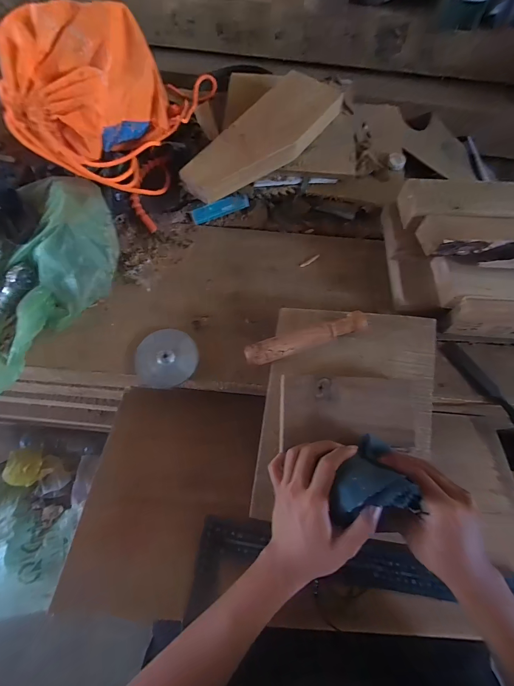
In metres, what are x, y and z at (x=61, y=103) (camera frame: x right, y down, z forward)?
(-0.258, -0.317, 0.408)

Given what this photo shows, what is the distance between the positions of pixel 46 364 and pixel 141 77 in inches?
18.42

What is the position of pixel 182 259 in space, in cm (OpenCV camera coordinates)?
(-13.4, -14.9, 55.5)

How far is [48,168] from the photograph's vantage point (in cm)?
52.4

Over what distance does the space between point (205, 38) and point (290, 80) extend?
1.456 feet

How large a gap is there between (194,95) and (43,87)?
1.079 ft

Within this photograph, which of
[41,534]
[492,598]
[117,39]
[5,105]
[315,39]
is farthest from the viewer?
[41,534]

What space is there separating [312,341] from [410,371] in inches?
6.12

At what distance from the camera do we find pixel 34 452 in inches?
35.95

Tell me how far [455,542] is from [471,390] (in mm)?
251

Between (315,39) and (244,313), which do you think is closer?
(244,313)

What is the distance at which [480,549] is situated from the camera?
0.998ft

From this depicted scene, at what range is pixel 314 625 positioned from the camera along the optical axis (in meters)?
0.355

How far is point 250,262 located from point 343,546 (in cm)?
43.5

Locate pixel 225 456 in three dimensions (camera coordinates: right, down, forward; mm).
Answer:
(-53, 191, 520)

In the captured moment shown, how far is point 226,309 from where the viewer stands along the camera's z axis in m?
0.519

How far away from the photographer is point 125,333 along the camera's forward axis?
490mm

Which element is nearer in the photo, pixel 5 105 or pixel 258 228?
pixel 5 105

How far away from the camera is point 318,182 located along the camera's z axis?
22.32 inches

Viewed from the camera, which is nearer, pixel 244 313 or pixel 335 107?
pixel 244 313

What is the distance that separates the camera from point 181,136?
58.9 centimetres

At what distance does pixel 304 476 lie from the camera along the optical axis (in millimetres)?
344

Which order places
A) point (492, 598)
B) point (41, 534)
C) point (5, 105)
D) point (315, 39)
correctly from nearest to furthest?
point (492, 598) → point (5, 105) → point (315, 39) → point (41, 534)
